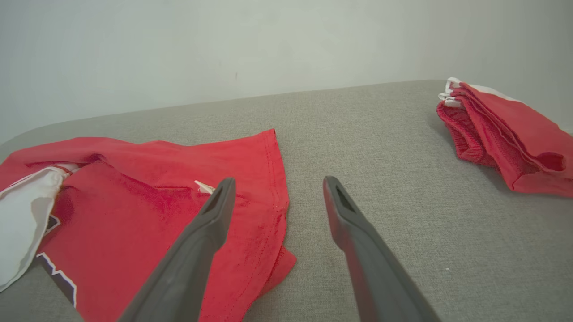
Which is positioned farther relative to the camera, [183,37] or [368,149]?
[183,37]

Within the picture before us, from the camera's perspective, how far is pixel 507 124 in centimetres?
20.0

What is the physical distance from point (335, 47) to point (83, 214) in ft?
1.849

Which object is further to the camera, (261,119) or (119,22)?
(119,22)

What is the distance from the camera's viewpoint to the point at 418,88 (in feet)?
1.253

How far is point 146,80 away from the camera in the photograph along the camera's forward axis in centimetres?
57.0

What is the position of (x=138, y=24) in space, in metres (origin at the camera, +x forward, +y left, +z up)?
(0.486, 0.344, 0.357)

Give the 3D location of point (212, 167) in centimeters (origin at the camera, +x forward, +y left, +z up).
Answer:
(22.5, 7.6, 1.1)

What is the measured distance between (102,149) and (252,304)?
21.4 centimetres

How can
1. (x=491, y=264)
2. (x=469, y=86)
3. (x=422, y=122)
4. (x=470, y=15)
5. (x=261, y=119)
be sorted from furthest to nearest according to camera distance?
1. (x=470, y=15)
2. (x=261, y=119)
3. (x=422, y=122)
4. (x=469, y=86)
5. (x=491, y=264)

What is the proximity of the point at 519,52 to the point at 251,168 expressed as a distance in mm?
729

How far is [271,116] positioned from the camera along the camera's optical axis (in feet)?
1.149

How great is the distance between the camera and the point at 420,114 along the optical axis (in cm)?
31.2

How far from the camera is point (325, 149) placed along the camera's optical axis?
0.273 metres

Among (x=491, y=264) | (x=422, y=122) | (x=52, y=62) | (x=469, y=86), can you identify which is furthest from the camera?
(x=52, y=62)

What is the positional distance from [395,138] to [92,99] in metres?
0.793

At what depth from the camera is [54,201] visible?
201 millimetres

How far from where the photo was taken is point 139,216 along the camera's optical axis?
0.671 ft

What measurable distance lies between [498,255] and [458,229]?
3.4 cm

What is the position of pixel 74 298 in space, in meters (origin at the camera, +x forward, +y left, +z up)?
(0.175, 0.181, -0.104)

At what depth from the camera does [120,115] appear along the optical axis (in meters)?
0.441

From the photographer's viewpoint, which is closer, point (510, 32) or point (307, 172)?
point (307, 172)

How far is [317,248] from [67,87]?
816 mm
